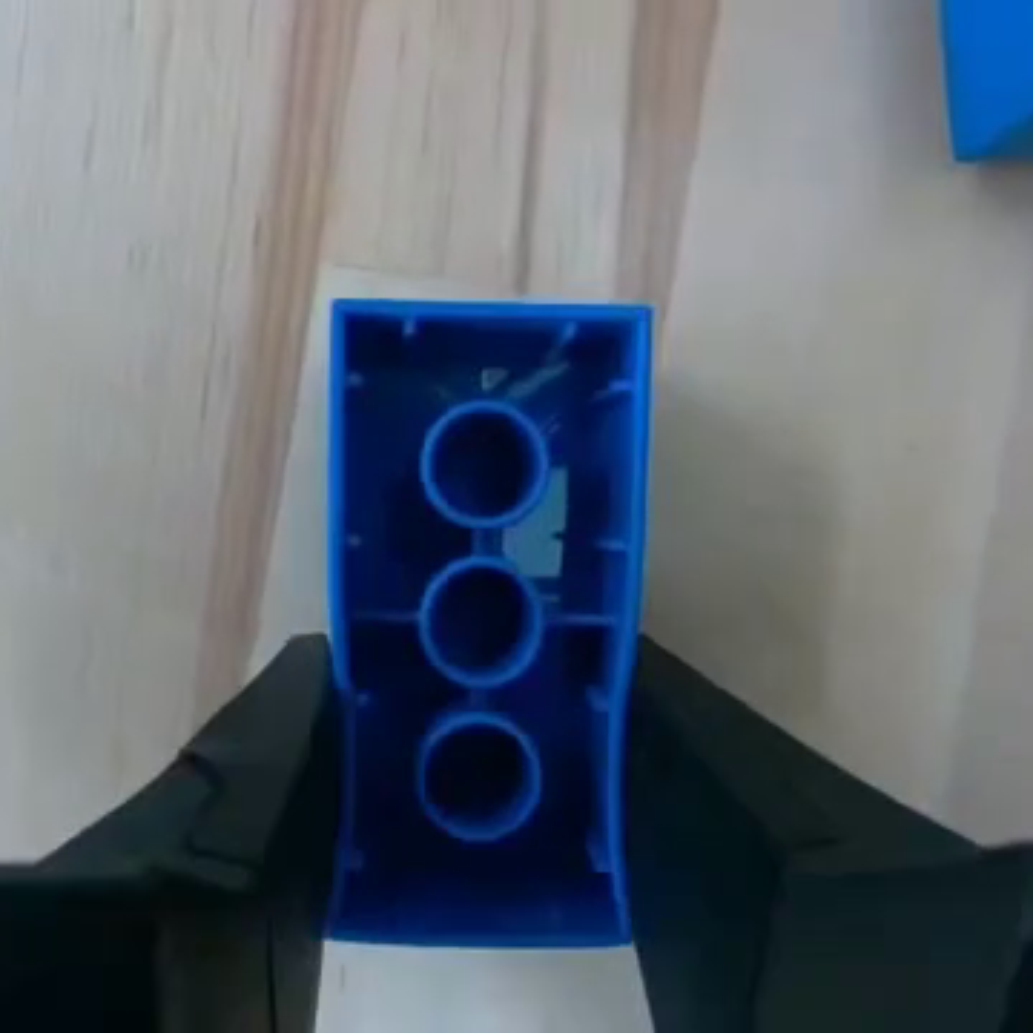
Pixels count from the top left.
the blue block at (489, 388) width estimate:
1.1 in.
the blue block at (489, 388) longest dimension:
2.4 in.
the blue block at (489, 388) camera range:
3.9 in.
